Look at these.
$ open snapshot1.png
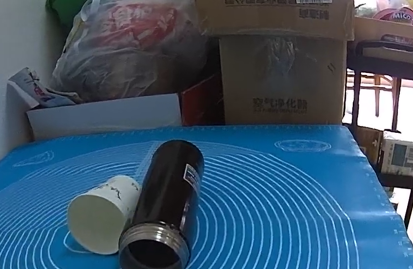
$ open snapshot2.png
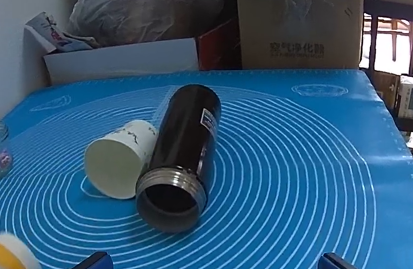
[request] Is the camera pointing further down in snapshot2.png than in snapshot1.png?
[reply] yes
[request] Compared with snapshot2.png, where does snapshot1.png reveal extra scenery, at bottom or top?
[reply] top
